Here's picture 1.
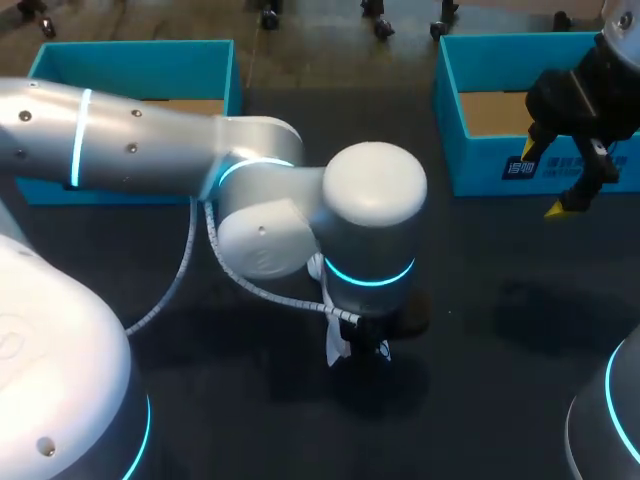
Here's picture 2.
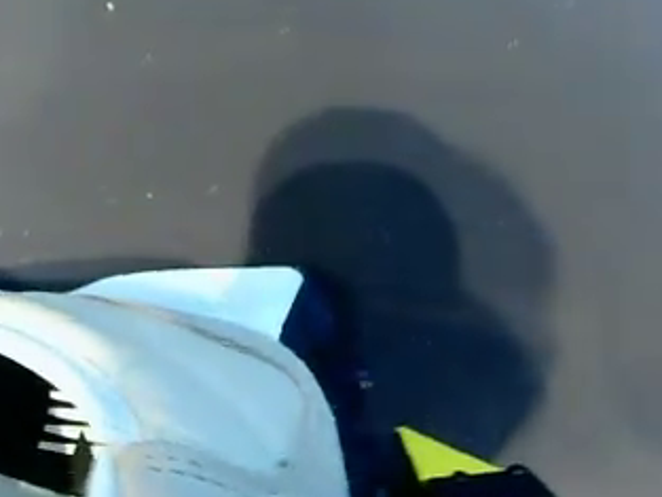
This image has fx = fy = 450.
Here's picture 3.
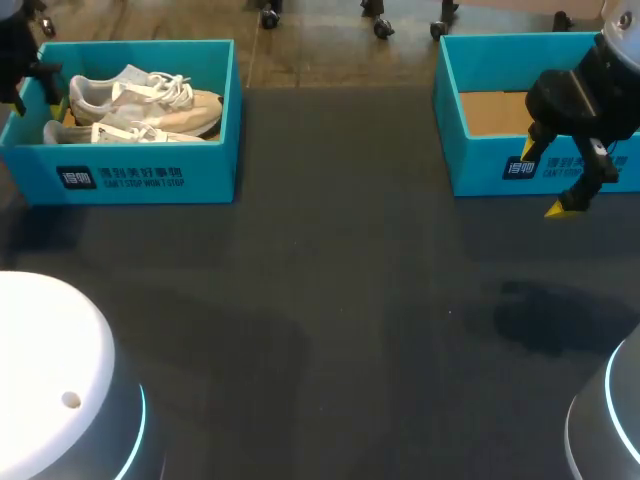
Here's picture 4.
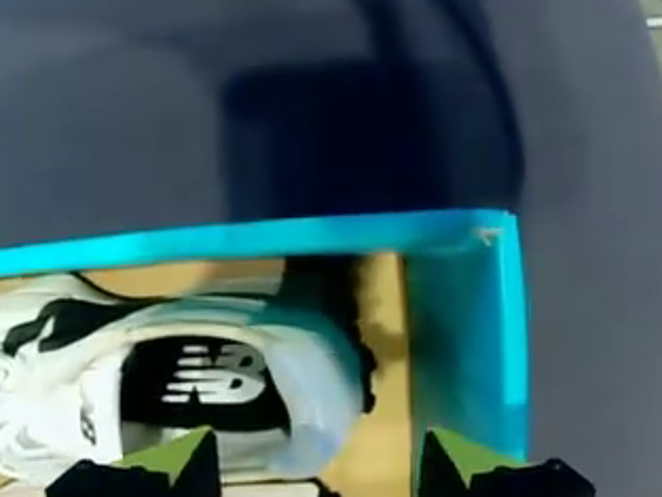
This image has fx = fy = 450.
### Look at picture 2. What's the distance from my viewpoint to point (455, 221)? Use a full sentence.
The picture puts point (455, 221) at a depth of 14.4 cm.

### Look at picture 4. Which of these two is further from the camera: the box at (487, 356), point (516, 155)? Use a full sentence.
Of the box at (487, 356) and point (516, 155), the camera is farther from point (516, 155).

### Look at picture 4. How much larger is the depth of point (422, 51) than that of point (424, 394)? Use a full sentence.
Relative to the camera, point (422, 51) is deeper than point (424, 394) by 3.7 cm.

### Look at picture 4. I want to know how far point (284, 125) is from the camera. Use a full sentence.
The camera sees point (284, 125) at a depth of 26.0 cm.

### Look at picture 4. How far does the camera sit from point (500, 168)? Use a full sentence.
In camera coordinates, point (500, 168) has a depth of 26.5 cm.

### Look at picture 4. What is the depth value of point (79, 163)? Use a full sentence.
From the lens, point (79, 163) is about 25.5 cm away.

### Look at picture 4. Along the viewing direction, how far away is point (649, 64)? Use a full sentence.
Point (649, 64) has a depth from the camera of 27.2 cm.

